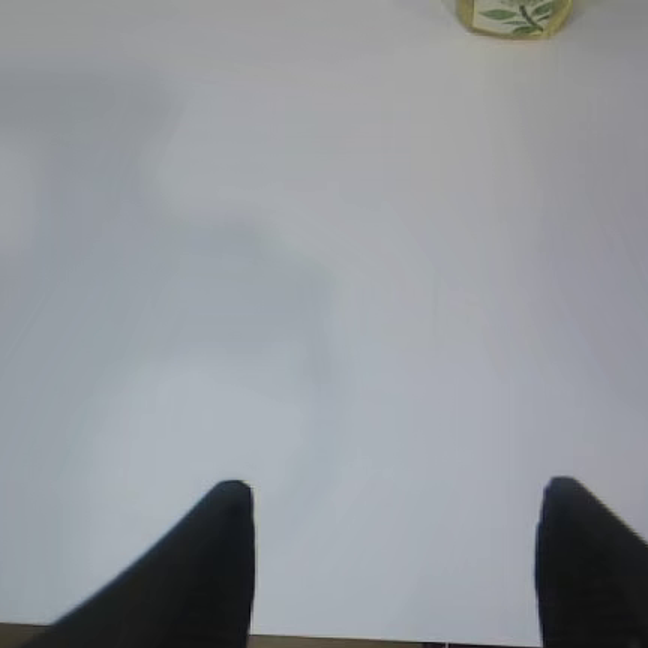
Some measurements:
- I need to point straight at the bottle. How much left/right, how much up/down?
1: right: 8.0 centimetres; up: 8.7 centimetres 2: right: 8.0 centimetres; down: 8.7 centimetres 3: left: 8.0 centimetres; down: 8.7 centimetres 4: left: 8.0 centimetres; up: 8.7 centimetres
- 1
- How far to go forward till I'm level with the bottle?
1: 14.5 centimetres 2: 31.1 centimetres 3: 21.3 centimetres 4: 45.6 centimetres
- 2
